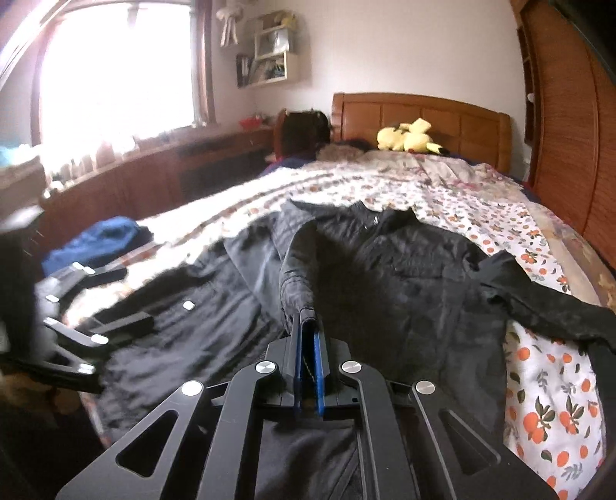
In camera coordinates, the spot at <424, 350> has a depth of 23 cm.
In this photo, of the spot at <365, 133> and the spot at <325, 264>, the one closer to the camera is the spot at <325, 264>.
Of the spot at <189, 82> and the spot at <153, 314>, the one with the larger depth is the spot at <189, 82>.
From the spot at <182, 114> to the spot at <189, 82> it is 33 cm.
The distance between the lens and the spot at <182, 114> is 151 cm.
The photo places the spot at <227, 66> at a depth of 156 cm.
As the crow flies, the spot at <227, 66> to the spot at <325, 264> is 232 cm.
